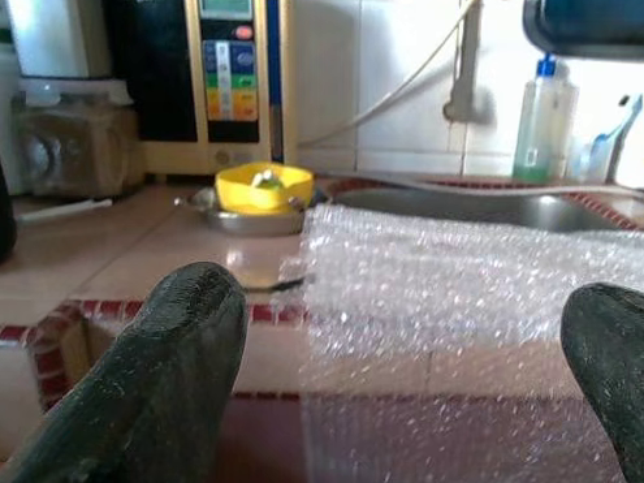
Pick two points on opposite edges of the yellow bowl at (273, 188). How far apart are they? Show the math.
Real span: about 10.6 cm
Endpoints: (216, 188), (312, 188)
Span in pixels = 312 - 216 = 96 px
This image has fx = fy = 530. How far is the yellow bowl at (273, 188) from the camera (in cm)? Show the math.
Depth = focal length * real span / span in pixels = 530 * 10.6 / 96 = 58.5 cm
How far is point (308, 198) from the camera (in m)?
0.604
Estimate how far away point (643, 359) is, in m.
0.075
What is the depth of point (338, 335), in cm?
40.3
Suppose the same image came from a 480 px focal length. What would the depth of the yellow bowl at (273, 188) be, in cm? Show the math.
Depth = focal length * real span / span in pixels = 480 * 10.6 / 96 = 53.0 cm
